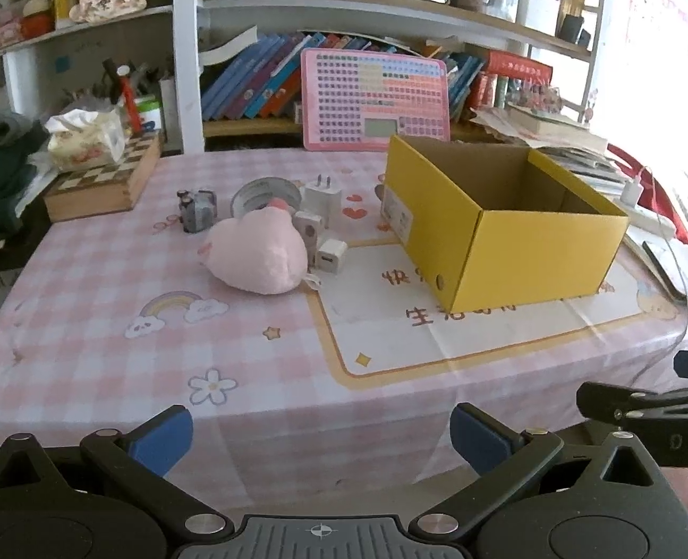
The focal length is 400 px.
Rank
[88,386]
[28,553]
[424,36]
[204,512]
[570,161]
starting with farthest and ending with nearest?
1. [424,36]
2. [570,161]
3. [88,386]
4. [204,512]
5. [28,553]

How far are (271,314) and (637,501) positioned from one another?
341 millimetres

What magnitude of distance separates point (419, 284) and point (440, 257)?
4.4 cm

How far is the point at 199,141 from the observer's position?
2.307ft

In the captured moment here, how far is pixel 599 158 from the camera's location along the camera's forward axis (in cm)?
69.7

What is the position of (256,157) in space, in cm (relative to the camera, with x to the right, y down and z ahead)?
(-15.8, -22.9, 70.0)

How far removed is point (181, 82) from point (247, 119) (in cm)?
17.7

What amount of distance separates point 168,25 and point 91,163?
1.617 feet

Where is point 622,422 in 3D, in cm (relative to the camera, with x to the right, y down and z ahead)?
(11.7, 5.6, 12.7)

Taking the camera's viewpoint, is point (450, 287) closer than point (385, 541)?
No

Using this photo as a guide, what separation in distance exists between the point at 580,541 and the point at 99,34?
1138 millimetres

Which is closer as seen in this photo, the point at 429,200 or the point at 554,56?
the point at 429,200

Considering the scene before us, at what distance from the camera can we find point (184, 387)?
0.950 feet

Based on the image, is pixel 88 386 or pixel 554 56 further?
pixel 554 56

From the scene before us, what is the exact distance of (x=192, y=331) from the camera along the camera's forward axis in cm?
33.9

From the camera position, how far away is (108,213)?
50.6 centimetres

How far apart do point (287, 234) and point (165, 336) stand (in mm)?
145

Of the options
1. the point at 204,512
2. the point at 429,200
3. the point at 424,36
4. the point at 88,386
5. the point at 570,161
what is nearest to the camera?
the point at 204,512

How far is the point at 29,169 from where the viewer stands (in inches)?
19.14

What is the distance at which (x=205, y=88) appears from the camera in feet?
2.371

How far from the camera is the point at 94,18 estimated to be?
483 mm

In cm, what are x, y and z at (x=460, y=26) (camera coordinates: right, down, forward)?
(31.0, -66.9, 85.9)

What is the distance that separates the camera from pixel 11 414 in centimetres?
23.6
